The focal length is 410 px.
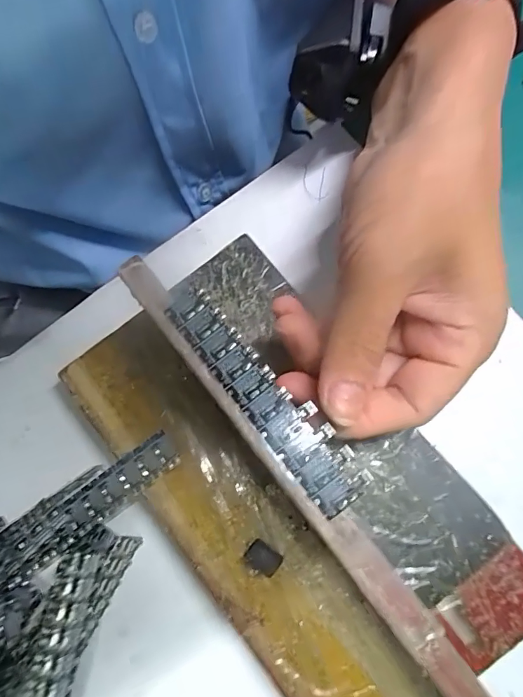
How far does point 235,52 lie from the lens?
0.785 feet

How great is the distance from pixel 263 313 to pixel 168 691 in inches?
7.74

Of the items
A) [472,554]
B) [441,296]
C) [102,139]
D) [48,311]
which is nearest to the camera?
[441,296]

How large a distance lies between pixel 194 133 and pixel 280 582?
24.8 cm

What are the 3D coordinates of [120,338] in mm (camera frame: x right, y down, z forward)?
(-77, -4, 221)

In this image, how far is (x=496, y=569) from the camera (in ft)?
0.610

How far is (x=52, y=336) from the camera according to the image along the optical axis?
0.767 ft

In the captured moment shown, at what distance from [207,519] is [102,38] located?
0.233 metres

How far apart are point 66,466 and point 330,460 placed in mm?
148

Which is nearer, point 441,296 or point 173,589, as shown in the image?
point 441,296

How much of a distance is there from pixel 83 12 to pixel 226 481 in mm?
221

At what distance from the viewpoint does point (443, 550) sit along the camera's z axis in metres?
0.186

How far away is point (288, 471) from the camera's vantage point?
6.14 inches

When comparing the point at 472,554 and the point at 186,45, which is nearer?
the point at 472,554

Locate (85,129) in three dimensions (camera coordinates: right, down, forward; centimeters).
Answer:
(-9.8, -11.7, 23.9)

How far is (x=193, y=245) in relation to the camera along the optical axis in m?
0.256

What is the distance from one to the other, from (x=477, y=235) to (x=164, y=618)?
0.215 metres

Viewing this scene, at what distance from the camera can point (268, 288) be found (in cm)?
22.5

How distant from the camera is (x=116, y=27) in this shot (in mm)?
211

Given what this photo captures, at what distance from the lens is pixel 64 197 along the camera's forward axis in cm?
26.4

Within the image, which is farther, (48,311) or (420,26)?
(48,311)

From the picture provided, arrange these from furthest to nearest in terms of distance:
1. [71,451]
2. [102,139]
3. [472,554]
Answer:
[102,139] > [71,451] > [472,554]

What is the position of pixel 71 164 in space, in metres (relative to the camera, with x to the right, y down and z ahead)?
(-0.112, -0.105, 0.250)
